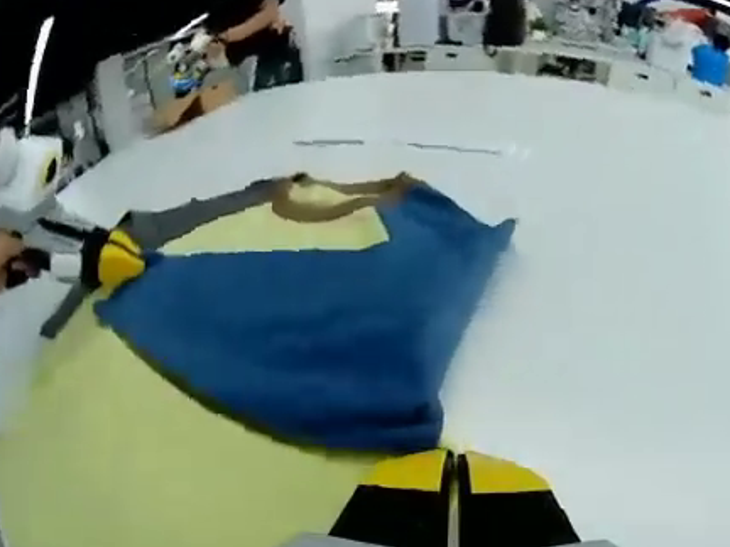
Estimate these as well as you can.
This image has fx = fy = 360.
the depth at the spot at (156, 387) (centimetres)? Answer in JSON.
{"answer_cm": 17.7}
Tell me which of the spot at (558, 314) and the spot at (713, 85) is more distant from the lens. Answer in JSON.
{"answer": "spot at (713, 85)"}
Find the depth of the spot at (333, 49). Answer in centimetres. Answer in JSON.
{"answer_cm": 253.0}
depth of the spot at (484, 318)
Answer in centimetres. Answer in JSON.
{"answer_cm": 16.9}
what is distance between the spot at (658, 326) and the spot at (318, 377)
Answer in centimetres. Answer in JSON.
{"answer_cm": 16.2}
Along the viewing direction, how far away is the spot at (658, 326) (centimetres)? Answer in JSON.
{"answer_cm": 13.0}
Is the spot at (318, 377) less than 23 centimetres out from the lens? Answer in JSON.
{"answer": true}
